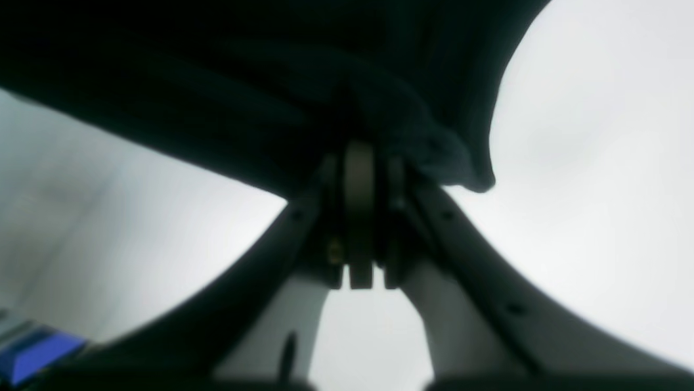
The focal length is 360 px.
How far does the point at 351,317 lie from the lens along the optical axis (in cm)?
26.8

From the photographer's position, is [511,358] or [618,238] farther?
[618,238]

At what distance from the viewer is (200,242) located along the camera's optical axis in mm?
260

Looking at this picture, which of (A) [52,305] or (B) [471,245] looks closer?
(B) [471,245]

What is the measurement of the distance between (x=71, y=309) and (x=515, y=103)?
34.5 centimetres

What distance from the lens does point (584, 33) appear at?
0.253 meters

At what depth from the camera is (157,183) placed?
25.5 cm

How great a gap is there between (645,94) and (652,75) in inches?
0.64

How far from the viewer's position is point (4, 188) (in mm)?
253

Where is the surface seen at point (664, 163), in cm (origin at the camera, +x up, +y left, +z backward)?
(2.5, -25.1, -26.3)

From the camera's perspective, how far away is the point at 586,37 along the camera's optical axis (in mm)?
254

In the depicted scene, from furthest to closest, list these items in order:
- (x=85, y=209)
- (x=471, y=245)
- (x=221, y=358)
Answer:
(x=85, y=209) → (x=471, y=245) → (x=221, y=358)

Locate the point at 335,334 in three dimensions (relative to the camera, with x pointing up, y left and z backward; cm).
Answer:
(-10.1, 0.8, -26.9)

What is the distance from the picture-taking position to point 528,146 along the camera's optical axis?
0.850ft

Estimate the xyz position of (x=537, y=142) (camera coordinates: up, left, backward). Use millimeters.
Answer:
(40, -143, -259)

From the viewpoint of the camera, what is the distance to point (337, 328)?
0.268 m

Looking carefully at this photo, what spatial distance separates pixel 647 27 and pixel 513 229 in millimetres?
189

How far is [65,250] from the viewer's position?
10.16 inches

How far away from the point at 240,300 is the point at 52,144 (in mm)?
264

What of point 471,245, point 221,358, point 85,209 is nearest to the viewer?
point 221,358

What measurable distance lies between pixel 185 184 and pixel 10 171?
11.2cm

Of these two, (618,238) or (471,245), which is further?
(618,238)

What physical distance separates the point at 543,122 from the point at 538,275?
0.117 meters
